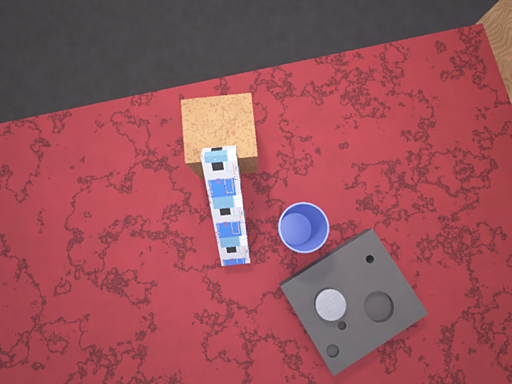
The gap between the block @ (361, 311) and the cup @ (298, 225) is 3 cm.
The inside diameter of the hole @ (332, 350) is 2 cm.
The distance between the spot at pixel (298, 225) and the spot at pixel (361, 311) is 19 cm.
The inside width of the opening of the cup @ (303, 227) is 7 cm.
